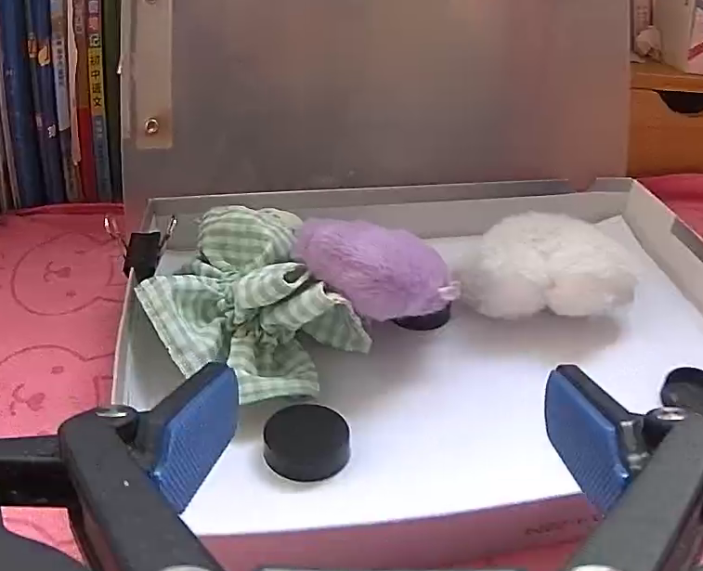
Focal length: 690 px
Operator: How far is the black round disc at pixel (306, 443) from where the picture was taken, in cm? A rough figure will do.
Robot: 26 cm
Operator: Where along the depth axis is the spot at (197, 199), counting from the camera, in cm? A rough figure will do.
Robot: 38 cm
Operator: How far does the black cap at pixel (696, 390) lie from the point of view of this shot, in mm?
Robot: 290 mm
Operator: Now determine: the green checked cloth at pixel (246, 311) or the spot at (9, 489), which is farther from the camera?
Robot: the green checked cloth at pixel (246, 311)
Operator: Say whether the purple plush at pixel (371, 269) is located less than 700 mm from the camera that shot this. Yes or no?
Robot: yes
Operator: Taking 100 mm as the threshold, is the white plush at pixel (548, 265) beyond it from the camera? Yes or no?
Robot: yes
